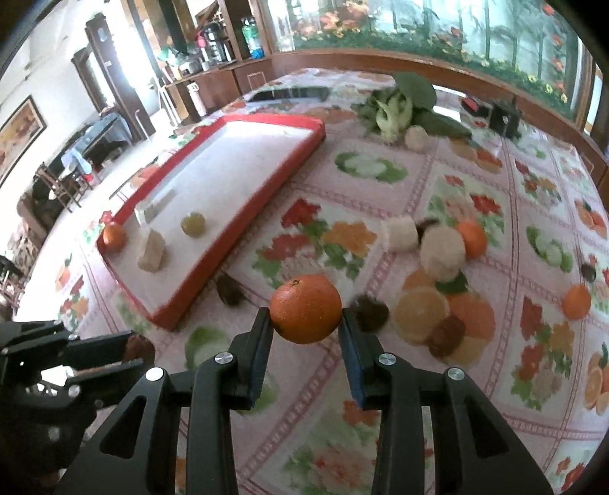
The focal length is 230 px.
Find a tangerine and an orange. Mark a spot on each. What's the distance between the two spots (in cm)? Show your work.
Tangerine: pixel (474, 238), depth ≈ 14.5 cm
Orange: pixel (305, 308), depth ≈ 10.4 cm
Offset in the image plane ≈ 13.7 cm
Depth offset = 14.5 − 10.4 = 4.1 cm
Total distance = √(offset in the image plane² + depth offset²) = √(13.7² + 4.1²) = 14.3 cm
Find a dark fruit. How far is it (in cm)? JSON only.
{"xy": [229, 291], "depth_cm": 17.3}
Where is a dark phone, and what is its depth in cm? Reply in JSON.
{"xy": [309, 91], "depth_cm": 39.3}
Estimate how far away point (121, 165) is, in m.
2.382
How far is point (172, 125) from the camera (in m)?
1.767
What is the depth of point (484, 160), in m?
0.230
